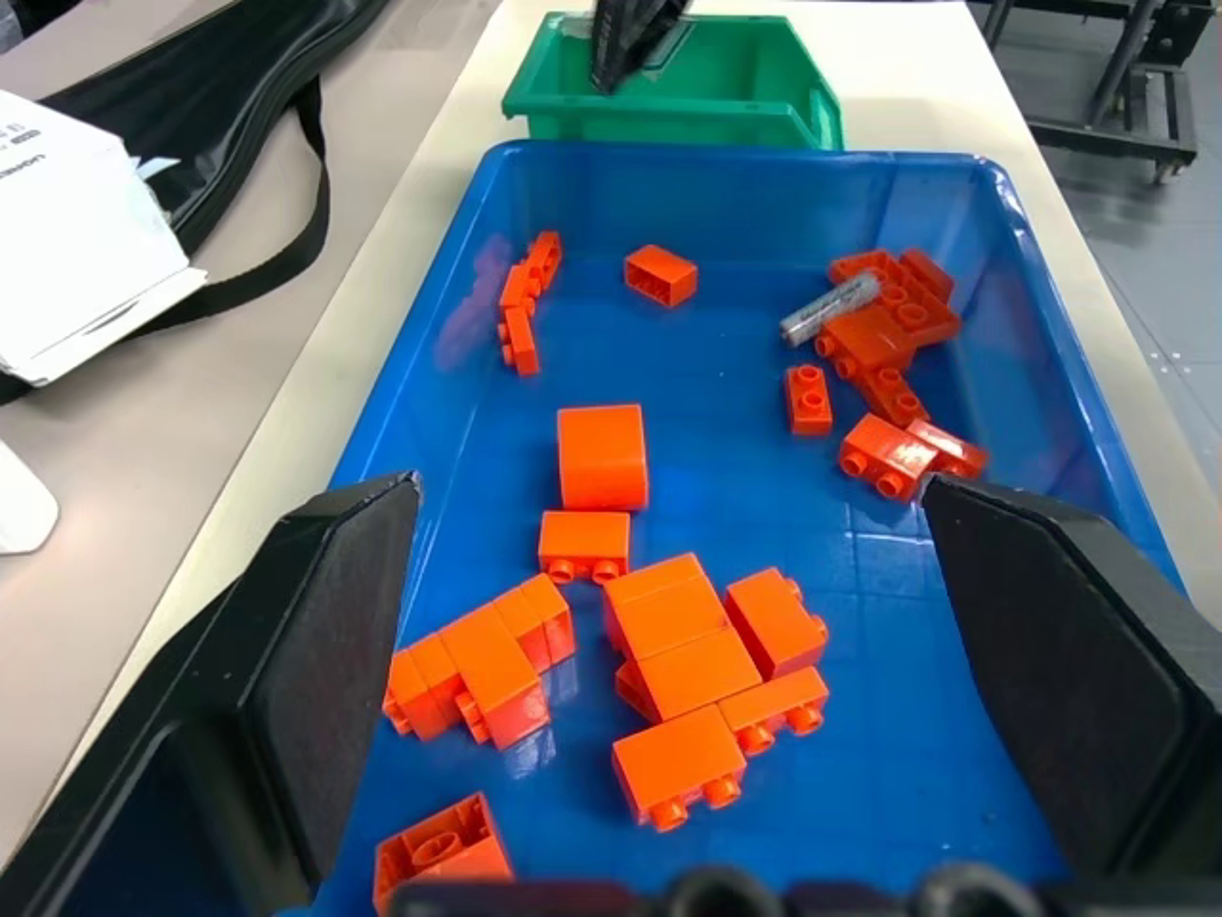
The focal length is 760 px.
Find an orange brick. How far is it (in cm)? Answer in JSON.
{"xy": [684, 759], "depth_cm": 18.9}
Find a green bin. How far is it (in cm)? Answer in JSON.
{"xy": [732, 77], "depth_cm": 42.0}
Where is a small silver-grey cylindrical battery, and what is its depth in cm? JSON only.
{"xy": [846, 297], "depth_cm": 32.1}
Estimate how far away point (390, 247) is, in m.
0.396
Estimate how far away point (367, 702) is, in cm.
8.0
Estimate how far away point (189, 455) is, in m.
0.306
